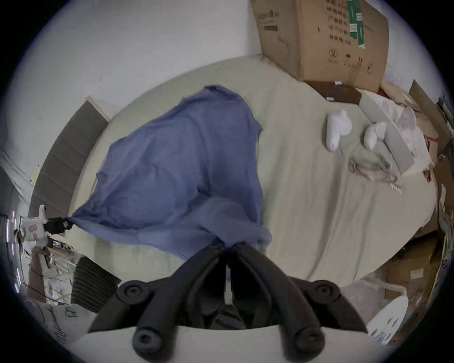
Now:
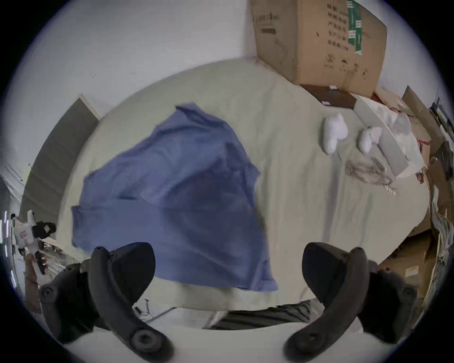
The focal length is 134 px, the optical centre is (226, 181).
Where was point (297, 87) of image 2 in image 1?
[302, 83]
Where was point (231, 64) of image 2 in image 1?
[236, 62]
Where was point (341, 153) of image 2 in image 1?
[344, 149]
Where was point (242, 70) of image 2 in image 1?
[247, 68]
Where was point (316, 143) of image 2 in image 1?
[318, 140]
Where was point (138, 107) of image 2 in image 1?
[146, 107]
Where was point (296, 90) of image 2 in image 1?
[300, 86]
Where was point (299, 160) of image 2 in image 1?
[300, 157]
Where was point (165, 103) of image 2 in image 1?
[171, 103]
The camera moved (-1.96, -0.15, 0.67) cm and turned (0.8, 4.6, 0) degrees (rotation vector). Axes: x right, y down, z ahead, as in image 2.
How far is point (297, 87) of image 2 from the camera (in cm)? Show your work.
Same point in image 1: (302, 83)
Lens distortion: too large to triangulate
Depth by eye ≈ 37.6 cm
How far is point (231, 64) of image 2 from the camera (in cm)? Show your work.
Same point in image 1: (236, 62)
Lens distortion: too large to triangulate
Depth by eye ≈ 60.2 cm
